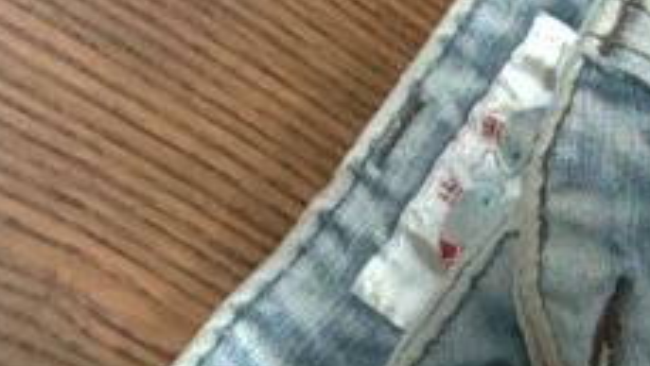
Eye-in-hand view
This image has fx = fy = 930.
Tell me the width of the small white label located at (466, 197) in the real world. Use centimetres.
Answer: 1.2
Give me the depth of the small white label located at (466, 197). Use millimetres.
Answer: 137
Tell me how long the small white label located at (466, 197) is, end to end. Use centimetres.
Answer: 5.0
